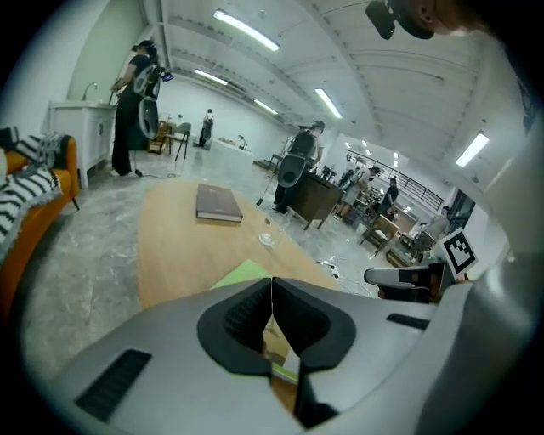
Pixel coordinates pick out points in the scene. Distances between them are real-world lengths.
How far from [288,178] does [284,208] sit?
484 mm

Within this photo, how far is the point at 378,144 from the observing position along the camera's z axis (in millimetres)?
3207

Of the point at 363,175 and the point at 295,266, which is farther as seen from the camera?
the point at 363,175

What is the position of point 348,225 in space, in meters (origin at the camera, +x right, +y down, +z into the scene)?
(2.287, 0.316, 3.437)

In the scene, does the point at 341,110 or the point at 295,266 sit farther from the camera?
the point at 341,110

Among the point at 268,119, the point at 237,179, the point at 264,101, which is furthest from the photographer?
the point at 268,119

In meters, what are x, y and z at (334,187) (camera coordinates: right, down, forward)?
(0.865, -0.370, 1.607)

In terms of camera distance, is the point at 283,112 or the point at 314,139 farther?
the point at 283,112

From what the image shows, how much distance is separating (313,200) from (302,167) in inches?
19.26

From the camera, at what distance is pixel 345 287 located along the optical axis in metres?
1.08

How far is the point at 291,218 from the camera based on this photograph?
2.02 metres

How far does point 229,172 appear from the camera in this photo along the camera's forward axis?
285.9 cm

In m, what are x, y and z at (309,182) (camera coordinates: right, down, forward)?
(0.584, -0.479, 1.815)

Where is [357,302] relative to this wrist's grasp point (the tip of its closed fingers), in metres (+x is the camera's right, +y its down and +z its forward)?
(0.043, -0.002, -0.051)

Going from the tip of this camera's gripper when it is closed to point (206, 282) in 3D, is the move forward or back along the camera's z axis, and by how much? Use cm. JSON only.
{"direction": "forward", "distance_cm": 12.9}

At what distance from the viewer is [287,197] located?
1.87 meters

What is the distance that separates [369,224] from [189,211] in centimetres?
440.0

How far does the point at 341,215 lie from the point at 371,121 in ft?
9.54

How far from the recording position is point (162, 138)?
2057 mm

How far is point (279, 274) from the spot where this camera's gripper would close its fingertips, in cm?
25.7

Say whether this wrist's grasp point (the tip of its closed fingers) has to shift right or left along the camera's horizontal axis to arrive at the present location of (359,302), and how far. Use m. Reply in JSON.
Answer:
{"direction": "right", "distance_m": 0.044}

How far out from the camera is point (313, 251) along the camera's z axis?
1428 mm

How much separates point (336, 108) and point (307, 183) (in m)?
2.79

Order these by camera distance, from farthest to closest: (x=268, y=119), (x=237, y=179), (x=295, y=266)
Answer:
(x=268, y=119), (x=237, y=179), (x=295, y=266)

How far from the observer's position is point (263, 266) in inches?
13.60

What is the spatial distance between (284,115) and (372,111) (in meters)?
3.66

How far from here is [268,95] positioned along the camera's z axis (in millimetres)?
4082
